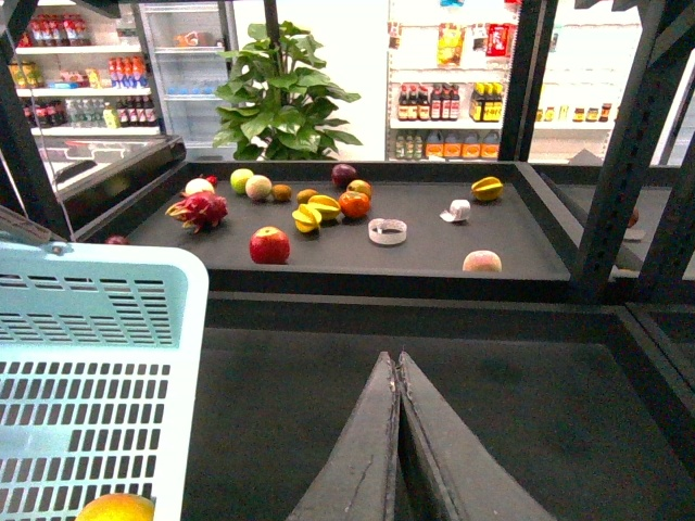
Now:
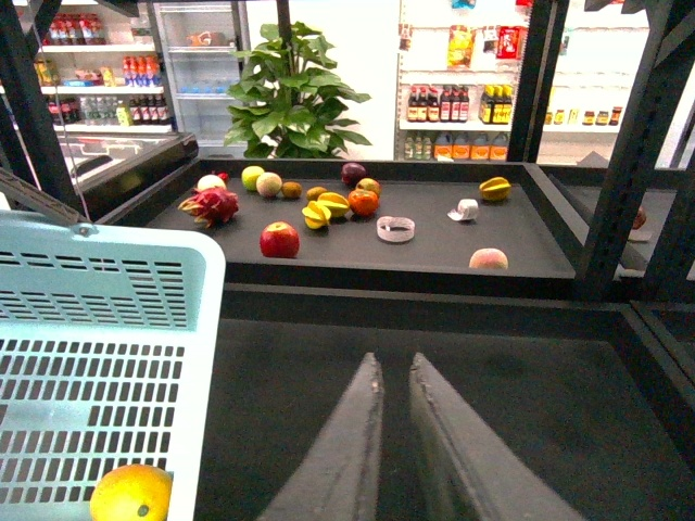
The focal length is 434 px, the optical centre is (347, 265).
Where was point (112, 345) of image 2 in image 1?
[94, 365]
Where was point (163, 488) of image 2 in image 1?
[145, 519]
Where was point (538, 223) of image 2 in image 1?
[530, 223]
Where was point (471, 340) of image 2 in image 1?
[466, 345]
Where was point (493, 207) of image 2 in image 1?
[486, 208]
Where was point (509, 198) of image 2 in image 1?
[502, 197]
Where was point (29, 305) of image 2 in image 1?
[5, 326]
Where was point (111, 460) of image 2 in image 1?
[93, 487]
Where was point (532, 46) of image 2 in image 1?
[522, 44]
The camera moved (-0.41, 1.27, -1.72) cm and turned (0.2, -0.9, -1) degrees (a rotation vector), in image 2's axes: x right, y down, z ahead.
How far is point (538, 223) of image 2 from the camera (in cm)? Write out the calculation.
In image 1: (530, 223)
Lens distortion: small
With the camera's turn undone = (530, 223) rotated by (-0.2, 0.9, 1) degrees = (539, 228)
Parallax in y = 228 - 223 = 5 px, too small to triangulate
Estimated depth ≈ 114.7 cm
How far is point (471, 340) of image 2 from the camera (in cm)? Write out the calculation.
In image 1: (466, 345)
Lens distortion: small
With the camera's turn undone = (466, 345) rotated by (-0.2, 0.9, 1) degrees = (472, 349)
Parallax in y = 349 - 340 = 9 px, too small to triangulate
Estimated depth ≈ 77.1 cm
